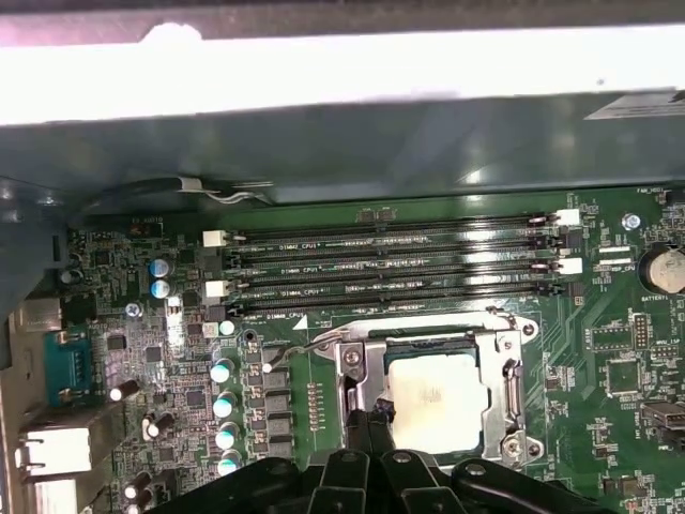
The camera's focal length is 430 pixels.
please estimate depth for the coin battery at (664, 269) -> Approximately 19.3cm
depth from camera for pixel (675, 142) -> Approximately 12.3cm
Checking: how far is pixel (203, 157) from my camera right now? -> Approximately 11.6cm
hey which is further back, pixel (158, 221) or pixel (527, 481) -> Pixel (158, 221)
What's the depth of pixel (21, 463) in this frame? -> Approximately 15.7cm
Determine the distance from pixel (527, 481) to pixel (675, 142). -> Approximately 10.5cm
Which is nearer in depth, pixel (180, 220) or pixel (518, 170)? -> Pixel (518, 170)
